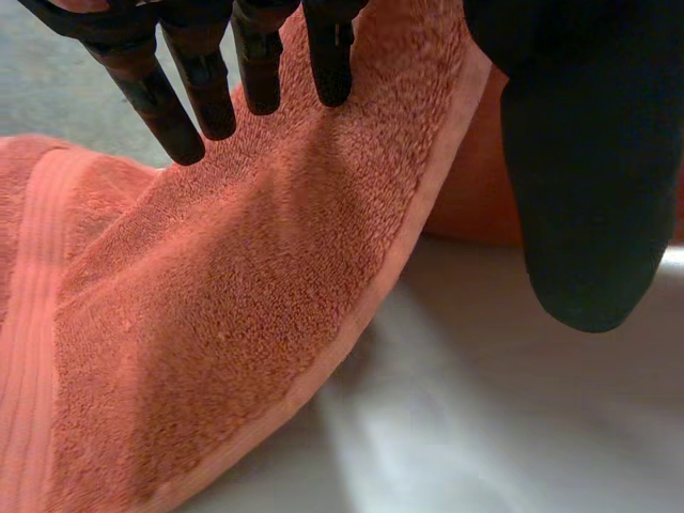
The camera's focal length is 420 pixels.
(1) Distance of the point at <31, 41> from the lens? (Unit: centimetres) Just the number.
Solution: 52.2
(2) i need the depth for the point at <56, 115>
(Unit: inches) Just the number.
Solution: 22.2
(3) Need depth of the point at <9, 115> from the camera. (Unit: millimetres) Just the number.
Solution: 547
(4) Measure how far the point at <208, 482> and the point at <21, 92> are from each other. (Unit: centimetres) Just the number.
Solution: 60.5
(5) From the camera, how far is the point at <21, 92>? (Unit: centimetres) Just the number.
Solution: 54.1
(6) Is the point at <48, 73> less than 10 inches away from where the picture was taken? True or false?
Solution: false
